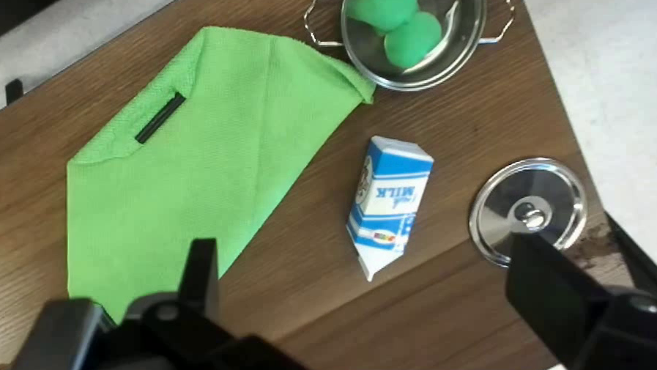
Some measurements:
How far is the spot at (231, 312) from where the picture was taken? Use a full sentence.
Measured from the camera, the spot at (231, 312) is 456 mm away.

What's the depth to the spot at (468, 132)? Use a full sentence.
The z-distance from the camera to the spot at (468, 132) is 436 mm.

Point to the green cloth, then give the depth in millimeters.
(172, 160), 405 mm

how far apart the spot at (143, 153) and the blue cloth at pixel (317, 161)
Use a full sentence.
I can't tell, because I don't see any blue cloth.

